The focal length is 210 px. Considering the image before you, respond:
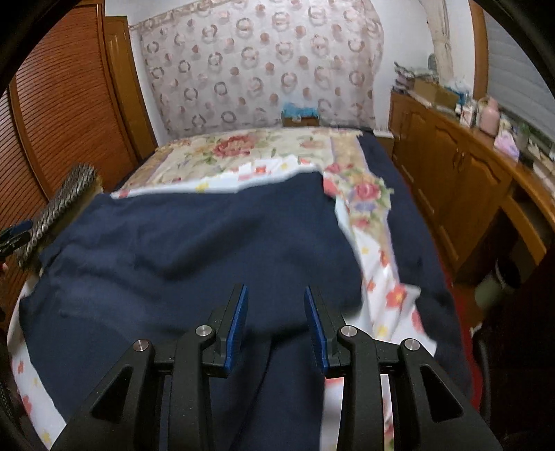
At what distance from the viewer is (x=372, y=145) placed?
3.411 ft

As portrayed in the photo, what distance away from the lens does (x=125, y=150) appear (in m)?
1.091

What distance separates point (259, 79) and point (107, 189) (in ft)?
4.984

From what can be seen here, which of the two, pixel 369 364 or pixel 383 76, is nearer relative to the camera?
pixel 369 364

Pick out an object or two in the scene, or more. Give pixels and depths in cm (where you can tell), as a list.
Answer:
- garment [195,243]
- low wooden cabinet [461,180]
- floral quilt [242,150]: 111.1 cm

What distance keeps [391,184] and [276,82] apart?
148.9cm

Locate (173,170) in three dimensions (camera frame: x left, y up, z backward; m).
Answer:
(0.551, 0.363, -1.051)

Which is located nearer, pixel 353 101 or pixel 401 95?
pixel 401 95

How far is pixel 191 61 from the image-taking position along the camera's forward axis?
1416 millimetres

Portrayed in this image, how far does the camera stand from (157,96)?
5.471 feet

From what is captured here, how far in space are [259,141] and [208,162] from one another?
322 millimetres

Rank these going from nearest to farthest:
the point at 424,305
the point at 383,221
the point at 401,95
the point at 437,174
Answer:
the point at 424,305 < the point at 383,221 < the point at 437,174 < the point at 401,95

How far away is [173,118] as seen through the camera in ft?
6.126

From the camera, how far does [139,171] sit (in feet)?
3.492

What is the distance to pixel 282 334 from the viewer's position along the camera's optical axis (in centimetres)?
14.4

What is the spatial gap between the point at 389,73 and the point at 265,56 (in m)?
1.100

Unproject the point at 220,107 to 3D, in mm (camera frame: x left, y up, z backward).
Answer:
(527, 1243, -1777)

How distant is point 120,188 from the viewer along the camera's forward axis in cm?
97.8
